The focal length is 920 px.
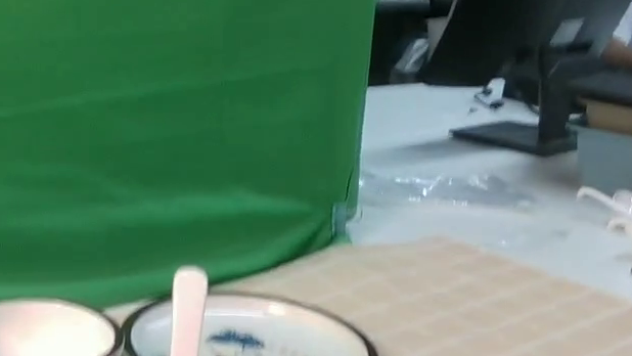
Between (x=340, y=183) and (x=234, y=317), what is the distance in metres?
0.232

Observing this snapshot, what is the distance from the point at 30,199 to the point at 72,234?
0.168 ft

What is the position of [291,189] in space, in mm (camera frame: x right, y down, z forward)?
(-23, 11, 879)

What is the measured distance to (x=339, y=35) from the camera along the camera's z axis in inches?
33.71

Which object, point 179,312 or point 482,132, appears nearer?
point 179,312

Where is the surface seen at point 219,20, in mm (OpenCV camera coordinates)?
(-78, -127, 758)

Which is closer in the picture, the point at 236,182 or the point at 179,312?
the point at 179,312

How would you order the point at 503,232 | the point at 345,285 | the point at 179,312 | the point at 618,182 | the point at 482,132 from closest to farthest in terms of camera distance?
the point at 179,312, the point at 345,285, the point at 503,232, the point at 618,182, the point at 482,132

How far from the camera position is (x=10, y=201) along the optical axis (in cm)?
66.8

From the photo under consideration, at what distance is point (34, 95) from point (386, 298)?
37.2 centimetres

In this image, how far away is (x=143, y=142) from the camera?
74.2 centimetres

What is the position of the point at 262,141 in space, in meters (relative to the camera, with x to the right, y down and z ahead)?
(-0.048, -0.033, 0.833)

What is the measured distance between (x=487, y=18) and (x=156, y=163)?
2.510ft

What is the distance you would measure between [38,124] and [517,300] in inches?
18.79

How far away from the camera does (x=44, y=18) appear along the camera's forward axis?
64.8cm

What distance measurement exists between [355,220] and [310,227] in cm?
16.5

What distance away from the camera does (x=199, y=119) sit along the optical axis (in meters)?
0.776

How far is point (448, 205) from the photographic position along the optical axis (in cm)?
117.6

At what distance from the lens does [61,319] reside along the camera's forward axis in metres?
0.606

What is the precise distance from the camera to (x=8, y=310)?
1.962 feet

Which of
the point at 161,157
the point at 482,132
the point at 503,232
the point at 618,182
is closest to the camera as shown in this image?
the point at 161,157

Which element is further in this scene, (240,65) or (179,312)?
(240,65)

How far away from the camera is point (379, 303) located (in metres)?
0.835
